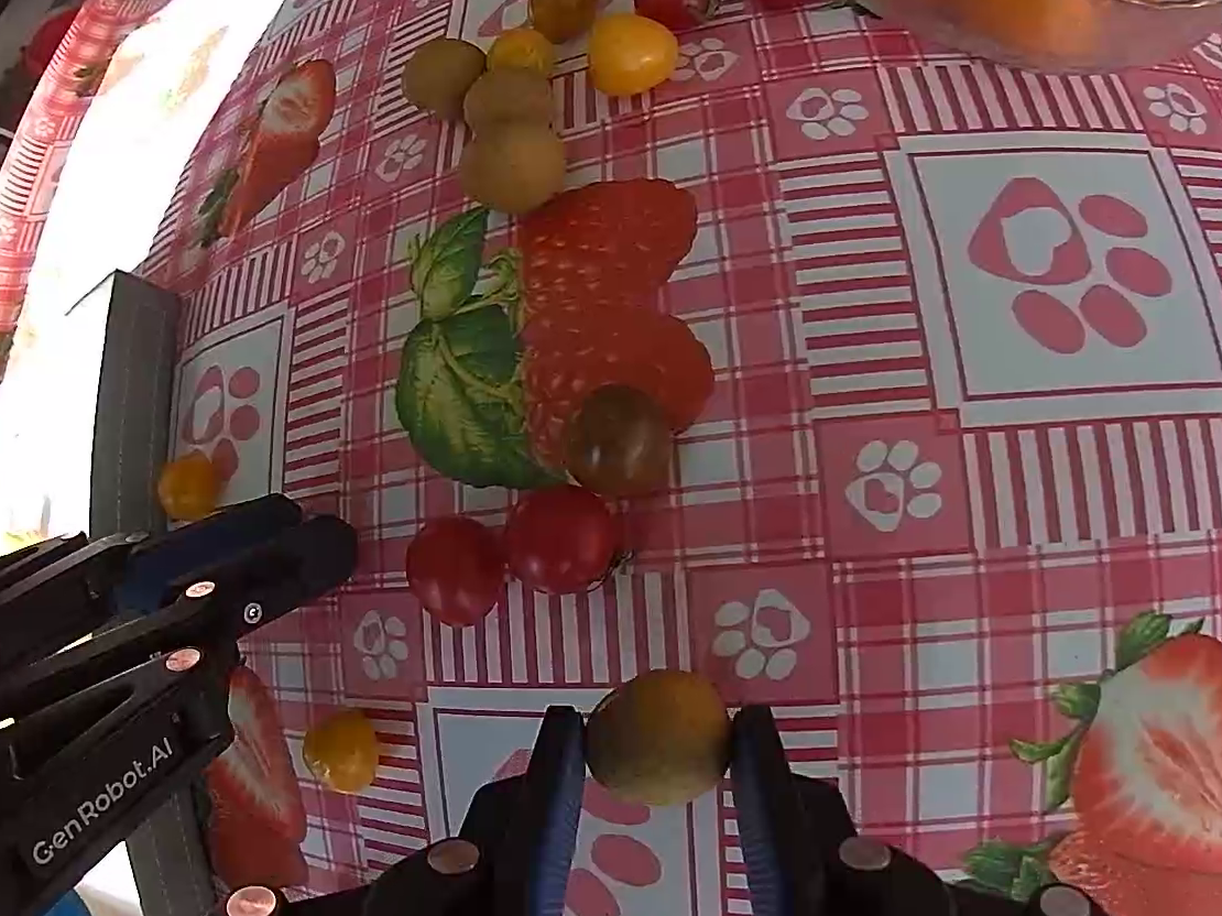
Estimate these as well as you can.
<question>Ignore everything else; how wide is the dark brownish tomato @ (618, 435)?
(A) 4.2 centimetres (B) 2.1 centimetres</question>
<answer>B</answer>
<question>Measure the width of the green-brown round fruit @ (655, 738) from the image.
(A) 5.1 centimetres (B) 2.4 centimetres (C) 0.5 centimetres (D) 1.1 centimetres</question>
<answer>B</answer>
<question>Which is nearer in depth, the green-brown round fruit @ (655, 738) or the brown-green round fruit @ (514, 166)?
(A) the brown-green round fruit (B) the green-brown round fruit</question>
<answer>B</answer>
<question>Please give distance of the dark brownish tomato @ (618, 435) from the brown-green round fruit @ (514, 166).
(A) 15.5 centimetres (B) 3.5 centimetres (C) 32.5 centimetres (D) 7.4 centimetres</question>
<answer>D</answer>
<question>Estimate depth: the red tomato @ (453, 554).
(A) 29.8 centimetres (B) 63.6 centimetres (C) 14.0 centimetres (D) 135.7 centimetres</question>
<answer>C</answer>
